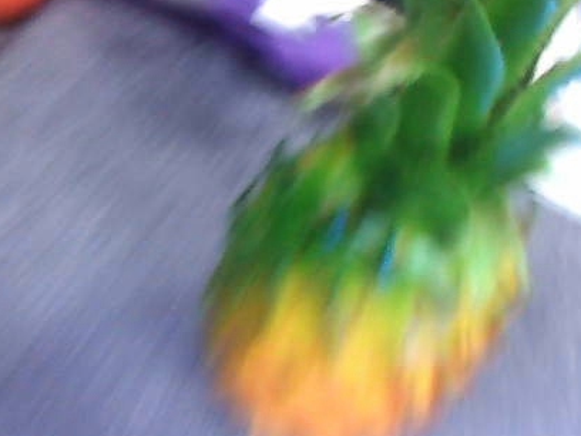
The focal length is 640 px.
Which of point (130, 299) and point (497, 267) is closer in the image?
point (497, 267)

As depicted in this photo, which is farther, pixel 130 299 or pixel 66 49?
pixel 66 49

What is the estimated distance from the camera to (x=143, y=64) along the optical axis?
328 mm

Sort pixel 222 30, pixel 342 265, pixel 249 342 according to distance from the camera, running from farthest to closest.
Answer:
pixel 222 30, pixel 249 342, pixel 342 265

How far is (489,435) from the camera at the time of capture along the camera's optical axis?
28.1 centimetres

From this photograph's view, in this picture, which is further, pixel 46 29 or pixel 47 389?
pixel 46 29

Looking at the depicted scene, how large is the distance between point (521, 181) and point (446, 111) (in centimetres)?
3.2

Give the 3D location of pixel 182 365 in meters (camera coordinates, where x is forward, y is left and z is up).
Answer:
(0.268, 0.042, -0.059)

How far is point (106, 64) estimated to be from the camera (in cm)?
32.3

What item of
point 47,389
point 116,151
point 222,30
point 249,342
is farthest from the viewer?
point 222,30

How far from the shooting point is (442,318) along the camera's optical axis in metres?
0.181

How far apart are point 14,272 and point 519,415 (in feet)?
0.731

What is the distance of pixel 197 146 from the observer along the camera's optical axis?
317 millimetres

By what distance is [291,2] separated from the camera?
32.9 cm

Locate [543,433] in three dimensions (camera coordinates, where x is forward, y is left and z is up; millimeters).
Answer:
(287, -114, -98)

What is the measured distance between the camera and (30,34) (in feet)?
1.049

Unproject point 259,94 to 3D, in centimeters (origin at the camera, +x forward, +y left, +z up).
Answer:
(33.8, 1.6, 6.4)

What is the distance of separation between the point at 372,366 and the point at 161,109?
0.182 meters

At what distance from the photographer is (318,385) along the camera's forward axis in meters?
0.204

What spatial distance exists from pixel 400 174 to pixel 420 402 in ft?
0.290

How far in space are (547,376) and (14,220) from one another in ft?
0.812

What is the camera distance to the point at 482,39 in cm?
15.5

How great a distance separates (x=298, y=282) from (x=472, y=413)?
14.3 cm
